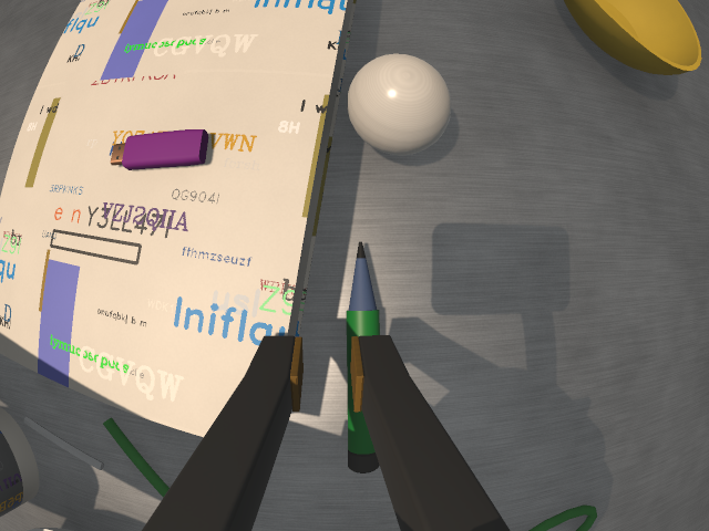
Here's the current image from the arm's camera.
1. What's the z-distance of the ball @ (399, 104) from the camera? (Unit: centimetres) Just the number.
11.0
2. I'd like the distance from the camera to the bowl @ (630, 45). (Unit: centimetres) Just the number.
12.1
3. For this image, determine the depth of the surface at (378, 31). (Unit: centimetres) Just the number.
15.3
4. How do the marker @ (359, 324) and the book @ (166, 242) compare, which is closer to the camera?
book
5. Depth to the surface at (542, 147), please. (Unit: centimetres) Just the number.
15.0
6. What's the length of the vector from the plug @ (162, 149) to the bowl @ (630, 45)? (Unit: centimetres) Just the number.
21.9
